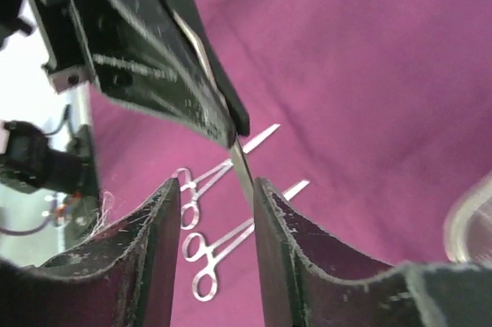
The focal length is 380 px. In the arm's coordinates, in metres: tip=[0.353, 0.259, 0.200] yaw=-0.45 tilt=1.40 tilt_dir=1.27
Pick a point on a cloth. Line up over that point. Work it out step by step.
Cloth: pixel (405, 31)
Where the gripper would land: (382, 251)
Offset right in the image ≈ 0.053 m
Offset up in the image ≈ 0.167 m
Image right, in the arm's axes = (cos(yaw), sin(yaw)) = (cos(-0.45), sin(-0.45)) = (0.900, -0.435)
Image up, in the arm's axes = (-sin(yaw), cos(yaw)) = (0.435, 0.900)
Move = offset right × image right + offset up × image up = 0.053 × (0.900, -0.435) + 0.167 × (0.435, 0.900) = (0.120, 0.127) m
Target = tip + move = (0.353, 0.259) + (0.120, 0.127) = (0.473, 0.386) m
Distance to move = √(0.120² + 0.127²) = 0.175 m
Lined up before the move (within 0.02 m)? 0.175 ≥ 0.02, so no
